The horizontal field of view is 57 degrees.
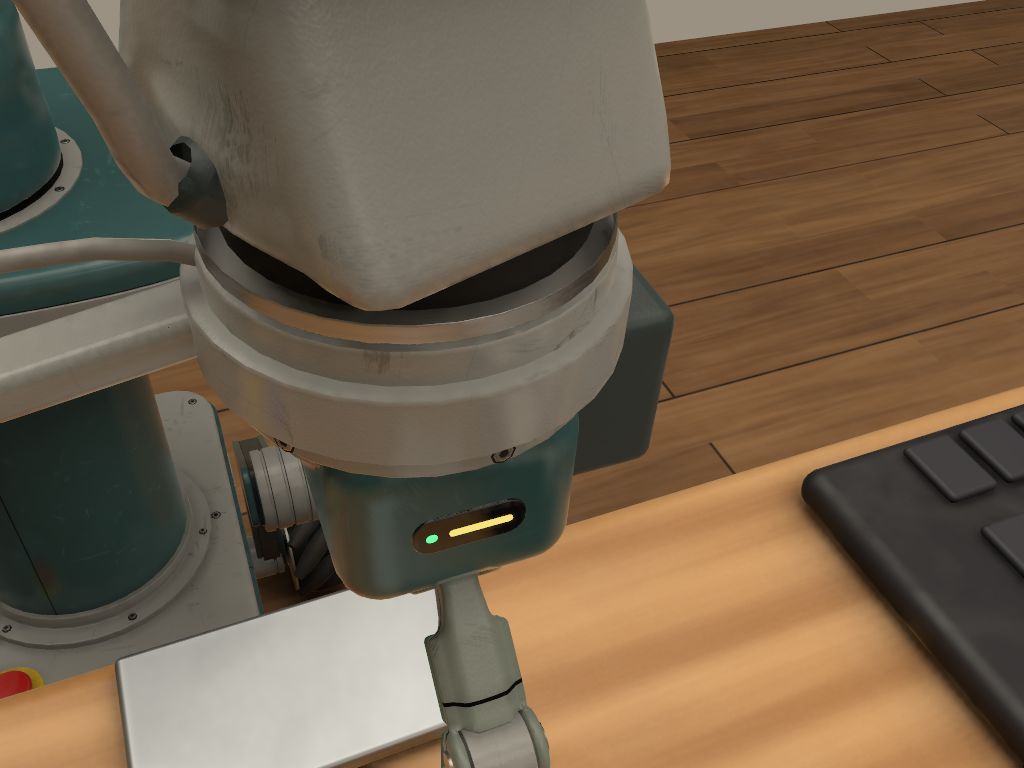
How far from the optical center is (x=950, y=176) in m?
2.345

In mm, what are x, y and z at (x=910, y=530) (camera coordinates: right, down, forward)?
(190, 70, 448)

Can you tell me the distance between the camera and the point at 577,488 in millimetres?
1522

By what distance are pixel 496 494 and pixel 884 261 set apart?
6.850 ft

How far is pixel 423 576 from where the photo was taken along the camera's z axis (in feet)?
0.509

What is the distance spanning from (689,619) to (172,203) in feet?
1.197

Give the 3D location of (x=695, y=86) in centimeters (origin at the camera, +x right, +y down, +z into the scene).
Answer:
(51.8, -84.0, 266.4)

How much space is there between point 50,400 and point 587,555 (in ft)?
1.130

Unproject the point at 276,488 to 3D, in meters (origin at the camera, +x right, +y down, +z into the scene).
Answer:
(-0.245, 0.109, 0.981)

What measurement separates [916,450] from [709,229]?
5.555 ft

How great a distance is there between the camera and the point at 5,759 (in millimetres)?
369

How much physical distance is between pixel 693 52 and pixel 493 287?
2.943m

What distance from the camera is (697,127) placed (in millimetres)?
2478

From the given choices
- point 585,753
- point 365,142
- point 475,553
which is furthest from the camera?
point 585,753

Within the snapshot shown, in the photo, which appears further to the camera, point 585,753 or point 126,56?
point 585,753

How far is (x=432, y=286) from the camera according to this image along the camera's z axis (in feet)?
0.365

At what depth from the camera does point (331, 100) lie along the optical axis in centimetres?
9.9

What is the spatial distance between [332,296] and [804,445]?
159.2cm

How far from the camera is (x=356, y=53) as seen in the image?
10.0 centimetres

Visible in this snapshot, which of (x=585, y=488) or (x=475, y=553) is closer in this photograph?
(x=475, y=553)

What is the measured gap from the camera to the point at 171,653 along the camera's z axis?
15.61 inches

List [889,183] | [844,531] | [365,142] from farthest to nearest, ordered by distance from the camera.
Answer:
[889,183]
[844,531]
[365,142]

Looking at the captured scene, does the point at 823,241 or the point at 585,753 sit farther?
the point at 823,241
